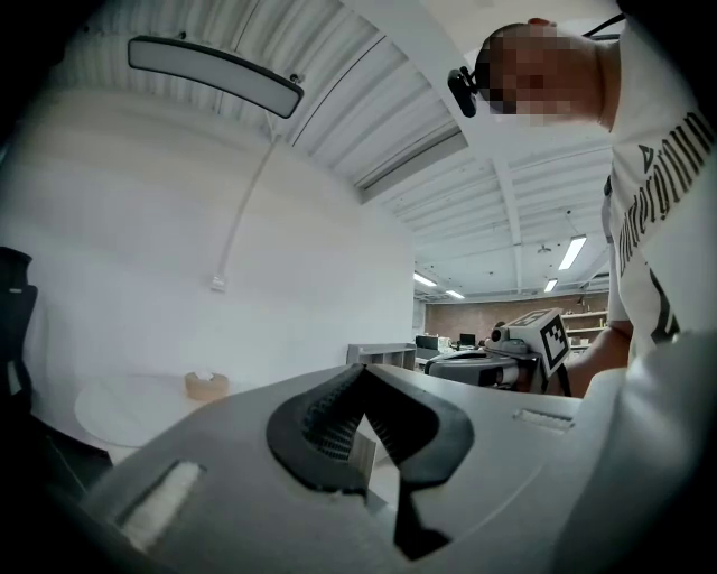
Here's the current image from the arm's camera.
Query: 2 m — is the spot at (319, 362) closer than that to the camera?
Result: Yep
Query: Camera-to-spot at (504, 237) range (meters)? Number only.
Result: 2.00
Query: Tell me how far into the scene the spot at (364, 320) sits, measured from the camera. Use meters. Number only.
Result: 1.57
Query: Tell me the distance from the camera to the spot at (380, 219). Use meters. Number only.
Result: 1.87
